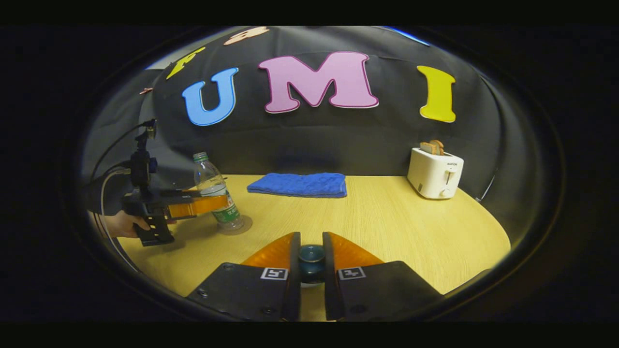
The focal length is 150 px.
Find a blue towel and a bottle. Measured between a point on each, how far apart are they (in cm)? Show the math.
Blue towel: at (325, 184), depth: about 49.9 cm
Bottle: at (209, 180), depth: about 25.3 cm
Offset across the image: about 24.5 cm
Depth offset = 49.9 - 25.3 = 24.6 cm
Distance = sqrt(offset across the image^2 + depth offset^2) = sqrt(24.5^2 + 24.6^2) = 34.7 cm
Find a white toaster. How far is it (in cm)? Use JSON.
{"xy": [435, 169], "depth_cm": 33.9}
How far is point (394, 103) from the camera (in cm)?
40.7
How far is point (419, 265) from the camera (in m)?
0.178
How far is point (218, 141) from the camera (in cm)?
59.4
